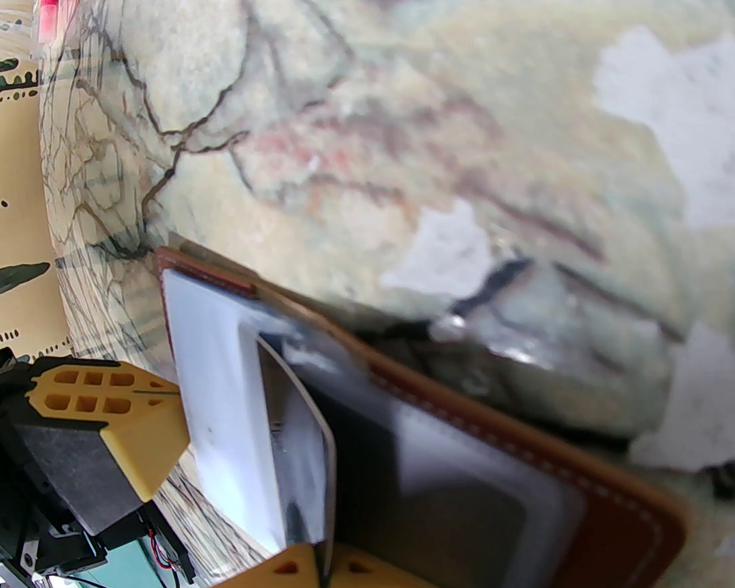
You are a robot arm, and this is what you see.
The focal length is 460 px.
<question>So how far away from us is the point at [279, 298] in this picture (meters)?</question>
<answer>0.101 m</answer>
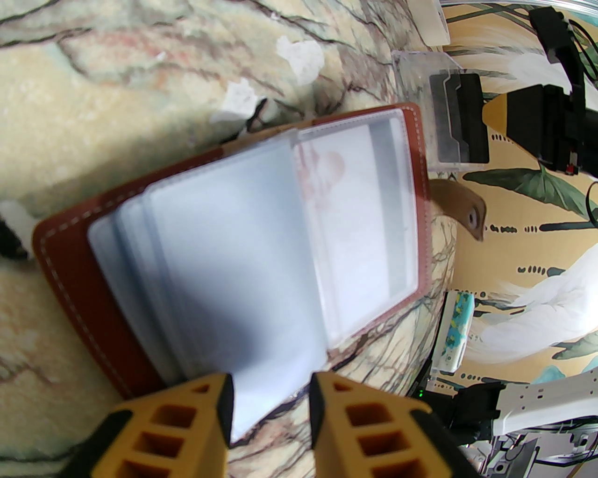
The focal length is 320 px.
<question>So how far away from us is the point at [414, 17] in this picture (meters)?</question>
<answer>0.291 m</answer>
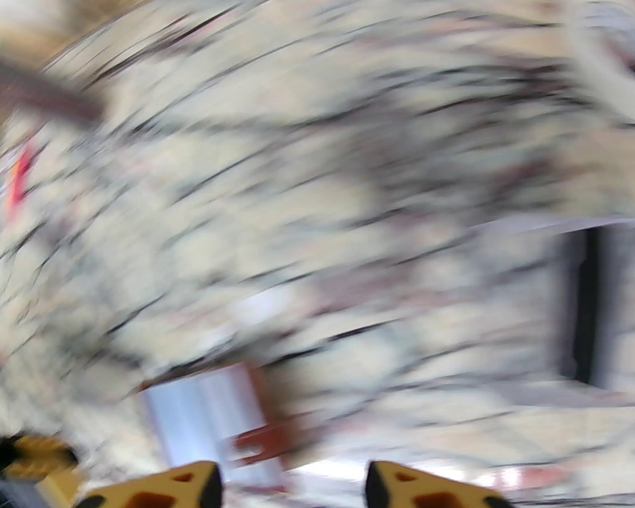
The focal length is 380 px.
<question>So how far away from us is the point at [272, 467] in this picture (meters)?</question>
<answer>0.229 m</answer>
